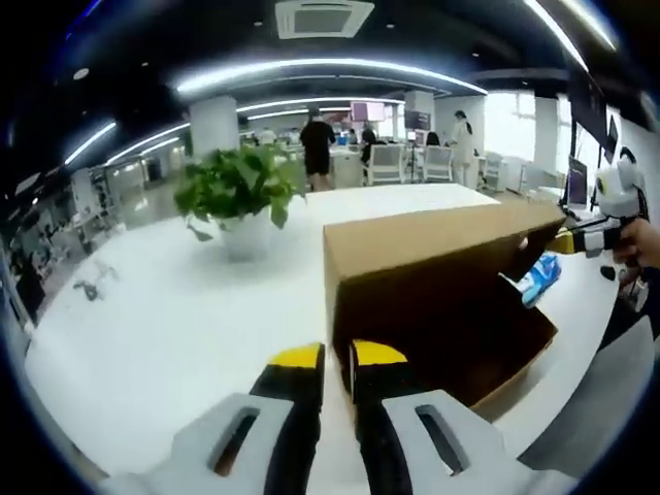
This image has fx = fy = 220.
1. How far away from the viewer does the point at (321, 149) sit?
The camera is 2.64 m from the point at (321, 149).
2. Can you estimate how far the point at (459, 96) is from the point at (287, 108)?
Just about 4.90 m.
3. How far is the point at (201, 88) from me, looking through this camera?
Roughly 3.09 m.
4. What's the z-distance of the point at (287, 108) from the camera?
It's 5.06 m away.
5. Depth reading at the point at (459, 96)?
4.36 m.
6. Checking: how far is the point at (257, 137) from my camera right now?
I'd estimate 4.95 m.
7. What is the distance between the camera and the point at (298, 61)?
Roughly 2.89 m.
